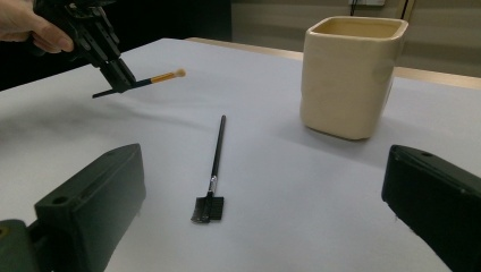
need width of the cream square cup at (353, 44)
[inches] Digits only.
3.3

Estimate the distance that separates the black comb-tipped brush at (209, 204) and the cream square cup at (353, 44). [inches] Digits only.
7.3

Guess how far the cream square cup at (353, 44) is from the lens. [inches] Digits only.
8.3

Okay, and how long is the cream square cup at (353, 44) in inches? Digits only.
5.2

